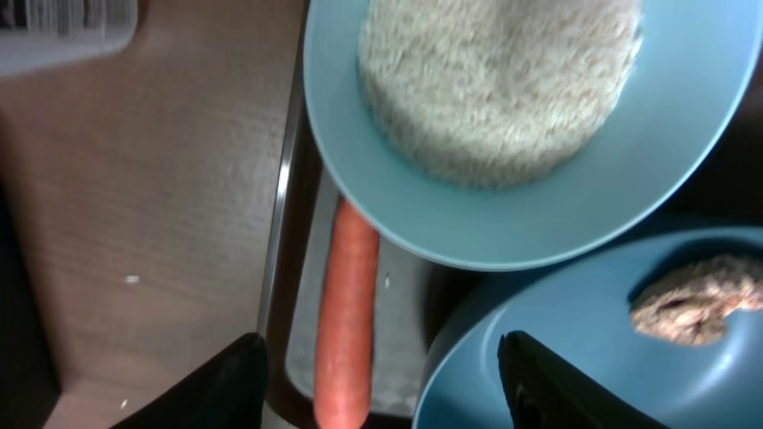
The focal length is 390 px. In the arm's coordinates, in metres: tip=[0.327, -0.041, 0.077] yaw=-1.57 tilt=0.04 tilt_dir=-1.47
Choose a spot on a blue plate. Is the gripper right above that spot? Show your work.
Blue plate: at (693, 385)
Spot straight below the gripper: (375, 222)
Error right in the image ~ 0.183 m
Error up in the image ~ -0.112 m
Image right, in the arm's axes = (cos(yaw), sin(yaw)) = (cos(-1.57), sin(-1.57)) = (0.001, -1.000)
Image up, in the arm's axes = (-sin(yaw), cos(yaw)) = (1.000, 0.001)
Move = error right * image right + error up * image up = 0.183 * (0.001, -1.000) + (-0.112) * (1.000, 0.001) = (-0.112, -0.183) m
Target = tip + move = (0.327, -0.041) + (-0.112, -0.183) = (0.215, -0.224) m
Distance to move = sqrt((-0.112)**2 + (-0.183)**2) = 0.215 m
Lined up (within 0.02 m)? 0.215 >= 0.02, so no
